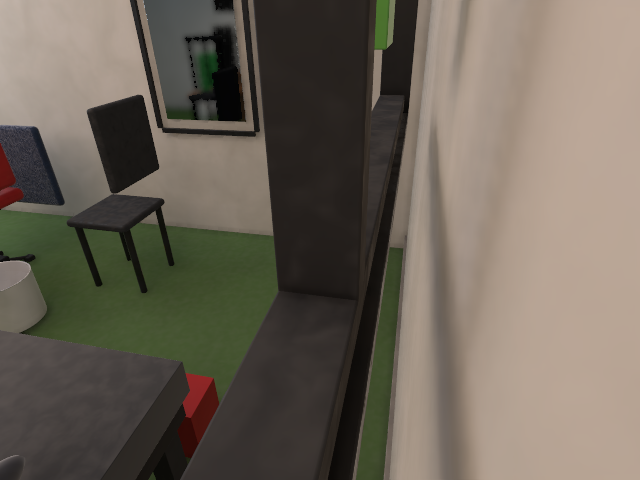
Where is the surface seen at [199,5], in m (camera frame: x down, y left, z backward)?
(-1.526, 0.784, -2.589)

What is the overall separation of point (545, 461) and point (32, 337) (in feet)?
4.774

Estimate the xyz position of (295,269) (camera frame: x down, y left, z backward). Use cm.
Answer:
(1.7, 1.4, -23.3)

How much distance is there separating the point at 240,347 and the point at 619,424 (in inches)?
90.93

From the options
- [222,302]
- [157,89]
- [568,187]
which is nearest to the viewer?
[568,187]

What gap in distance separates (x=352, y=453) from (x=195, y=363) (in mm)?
2153

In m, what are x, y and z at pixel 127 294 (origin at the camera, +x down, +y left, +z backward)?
(0.369, 1.304, -2.695)

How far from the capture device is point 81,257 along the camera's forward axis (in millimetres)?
3122

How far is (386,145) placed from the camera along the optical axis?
0.504 meters

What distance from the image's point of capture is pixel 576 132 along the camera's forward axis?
95 millimetres

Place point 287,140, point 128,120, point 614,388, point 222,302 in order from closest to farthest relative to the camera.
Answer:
point 614,388 → point 287,140 → point 128,120 → point 222,302

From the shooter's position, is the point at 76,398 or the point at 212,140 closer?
the point at 76,398

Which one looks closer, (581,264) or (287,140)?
(581,264)

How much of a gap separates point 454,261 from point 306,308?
12.2 centimetres

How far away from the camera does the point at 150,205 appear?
267.2 cm

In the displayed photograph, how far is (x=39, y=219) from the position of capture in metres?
3.727

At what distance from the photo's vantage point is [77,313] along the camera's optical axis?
2.531m

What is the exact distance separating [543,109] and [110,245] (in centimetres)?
363.1

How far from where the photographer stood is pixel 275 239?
0.226 meters

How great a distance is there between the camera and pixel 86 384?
104.0 centimetres

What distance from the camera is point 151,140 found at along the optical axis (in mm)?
2547

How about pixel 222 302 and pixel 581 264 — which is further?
pixel 222 302

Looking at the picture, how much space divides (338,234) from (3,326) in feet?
9.261
